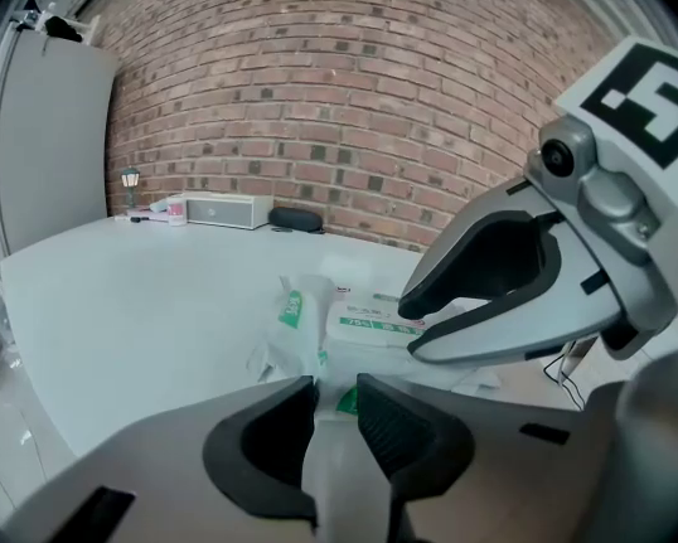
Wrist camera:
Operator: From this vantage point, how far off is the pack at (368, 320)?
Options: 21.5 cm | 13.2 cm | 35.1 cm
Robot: 13.2 cm
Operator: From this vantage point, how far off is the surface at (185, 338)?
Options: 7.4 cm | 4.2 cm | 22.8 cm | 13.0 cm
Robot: 13.0 cm
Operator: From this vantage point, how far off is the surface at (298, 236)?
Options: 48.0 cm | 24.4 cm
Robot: 48.0 cm
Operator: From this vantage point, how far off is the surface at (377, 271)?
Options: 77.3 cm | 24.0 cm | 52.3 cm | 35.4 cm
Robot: 35.4 cm
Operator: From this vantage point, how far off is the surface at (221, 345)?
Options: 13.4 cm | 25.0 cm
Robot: 13.4 cm
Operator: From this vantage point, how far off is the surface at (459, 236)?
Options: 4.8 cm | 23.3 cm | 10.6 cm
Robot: 10.6 cm
